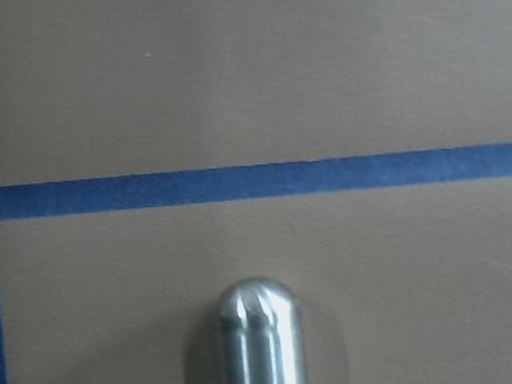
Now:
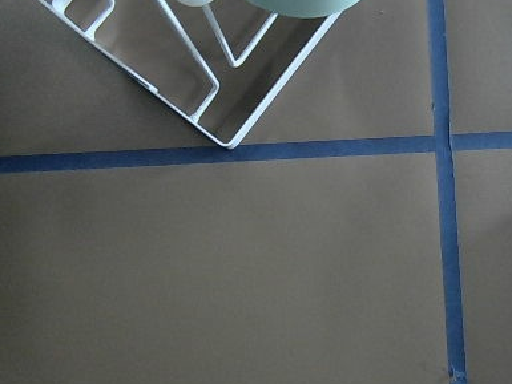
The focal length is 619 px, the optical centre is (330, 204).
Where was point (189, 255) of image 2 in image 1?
out of view
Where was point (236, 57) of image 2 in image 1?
out of view
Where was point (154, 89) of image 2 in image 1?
out of view
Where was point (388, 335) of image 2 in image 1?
out of view
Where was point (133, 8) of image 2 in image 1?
out of view
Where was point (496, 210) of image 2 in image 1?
[82, 334]
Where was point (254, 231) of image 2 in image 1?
out of view
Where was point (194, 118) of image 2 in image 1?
out of view
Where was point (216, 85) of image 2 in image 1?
out of view
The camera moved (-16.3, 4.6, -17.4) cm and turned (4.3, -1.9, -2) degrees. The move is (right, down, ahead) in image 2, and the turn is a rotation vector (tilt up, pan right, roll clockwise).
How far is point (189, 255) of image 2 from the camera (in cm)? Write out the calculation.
In image 1: out of view, so can't triangulate
Estimated depth ~ 35.4 cm
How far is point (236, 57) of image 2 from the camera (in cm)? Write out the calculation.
In image 1: out of view, so can't triangulate
Estimated depth ~ 35.7 cm
